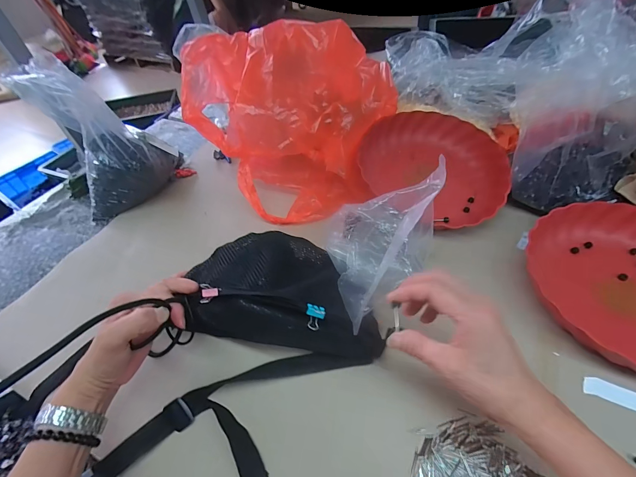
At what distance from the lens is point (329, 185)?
578 millimetres

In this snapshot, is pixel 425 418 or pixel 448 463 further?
pixel 425 418

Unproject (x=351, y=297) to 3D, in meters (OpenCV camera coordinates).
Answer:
(0.038, 0.066, 0.355)

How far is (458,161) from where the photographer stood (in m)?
0.585

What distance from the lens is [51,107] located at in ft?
1.750

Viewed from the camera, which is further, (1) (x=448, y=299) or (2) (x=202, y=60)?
(2) (x=202, y=60)

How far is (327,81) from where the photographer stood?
528 mm

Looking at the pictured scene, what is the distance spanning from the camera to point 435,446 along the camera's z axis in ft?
1.027

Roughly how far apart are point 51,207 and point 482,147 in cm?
84.6

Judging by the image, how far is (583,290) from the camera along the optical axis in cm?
41.1

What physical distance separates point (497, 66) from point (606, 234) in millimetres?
341

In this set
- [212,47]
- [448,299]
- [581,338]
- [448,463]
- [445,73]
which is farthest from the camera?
[445,73]

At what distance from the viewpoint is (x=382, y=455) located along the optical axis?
1.108 ft

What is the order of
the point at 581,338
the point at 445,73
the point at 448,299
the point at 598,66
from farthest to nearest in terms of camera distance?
the point at 445,73 > the point at 598,66 > the point at 581,338 > the point at 448,299

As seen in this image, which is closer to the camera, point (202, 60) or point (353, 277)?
point (353, 277)

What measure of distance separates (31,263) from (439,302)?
2.121ft

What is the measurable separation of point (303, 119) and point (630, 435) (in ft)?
1.711

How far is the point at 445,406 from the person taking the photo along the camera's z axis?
0.343 metres

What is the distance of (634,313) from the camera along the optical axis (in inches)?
15.25

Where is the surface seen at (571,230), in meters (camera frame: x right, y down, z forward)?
(0.364, -0.012, 0.453)

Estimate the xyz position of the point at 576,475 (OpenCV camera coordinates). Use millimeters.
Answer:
(172, 157, 210)

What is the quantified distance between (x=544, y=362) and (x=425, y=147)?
0.401m

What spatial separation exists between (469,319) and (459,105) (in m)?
0.491
